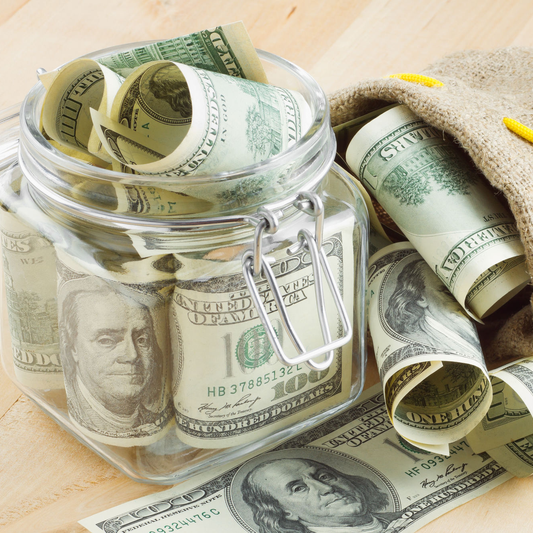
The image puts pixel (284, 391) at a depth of 47 cm.
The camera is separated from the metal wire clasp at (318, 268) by 42 cm.
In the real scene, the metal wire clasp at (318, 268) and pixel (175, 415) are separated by 9 cm, point to point.
